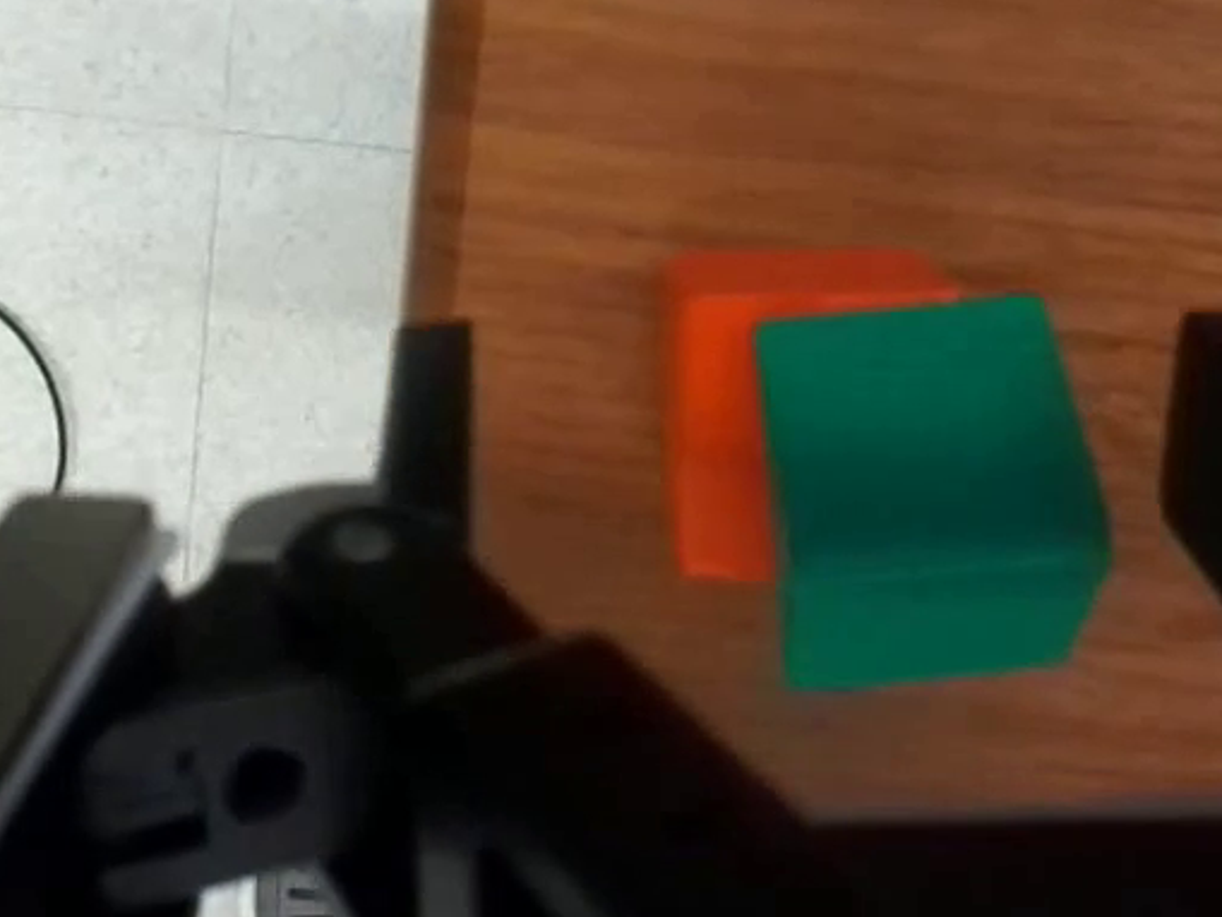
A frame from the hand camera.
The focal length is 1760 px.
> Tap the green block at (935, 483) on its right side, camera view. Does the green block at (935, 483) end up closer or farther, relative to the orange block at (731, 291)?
Closer
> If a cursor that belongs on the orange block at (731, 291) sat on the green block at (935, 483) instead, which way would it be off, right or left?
Right
